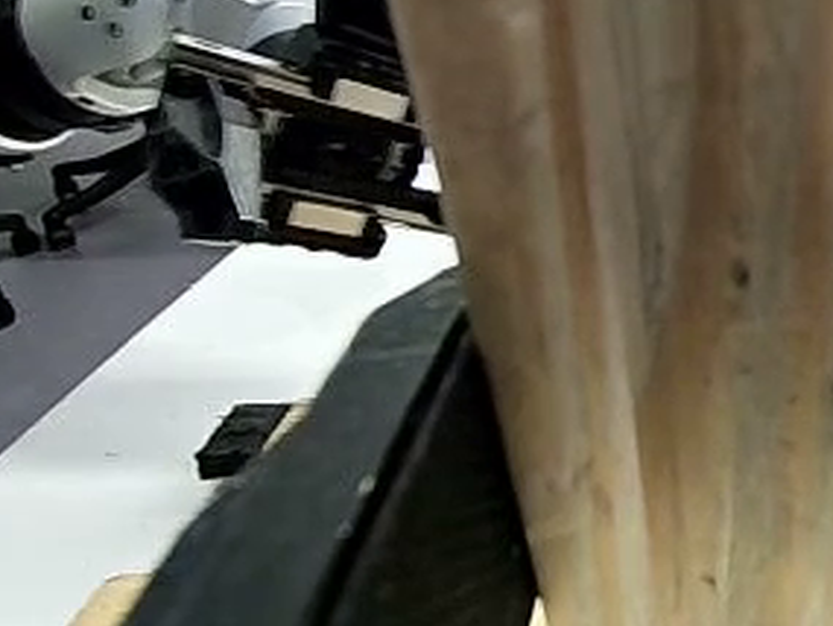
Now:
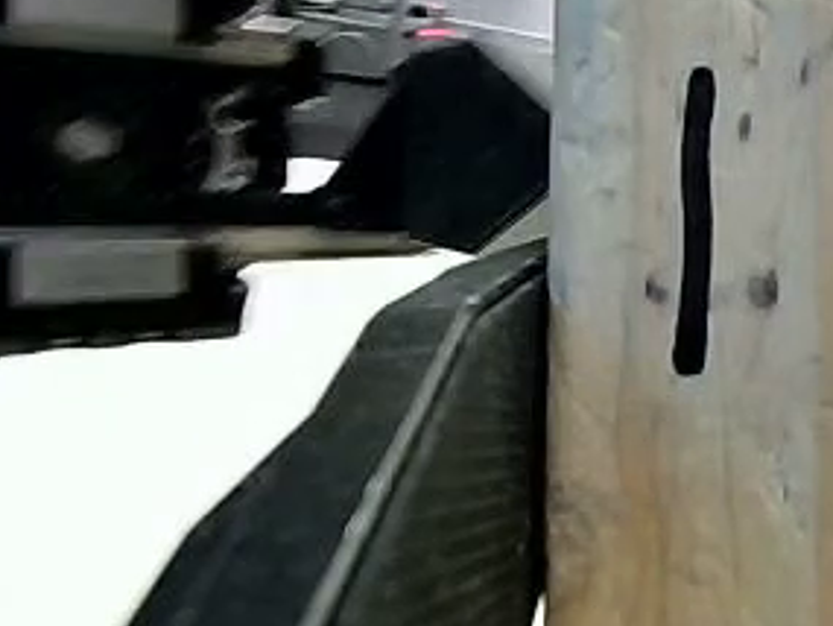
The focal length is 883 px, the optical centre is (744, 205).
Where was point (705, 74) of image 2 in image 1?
moved
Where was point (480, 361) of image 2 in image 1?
on the gripper
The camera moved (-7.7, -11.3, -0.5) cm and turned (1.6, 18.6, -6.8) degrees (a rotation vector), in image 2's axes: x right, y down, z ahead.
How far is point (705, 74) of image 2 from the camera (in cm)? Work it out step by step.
Same point in image 1: it moved, so can't triangulate
Depth by eye ≈ 8.3 cm
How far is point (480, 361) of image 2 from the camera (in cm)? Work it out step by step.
Same point in image 1: it moves with the camera, so can't triangulate
Depth by eye ≈ 7.1 cm
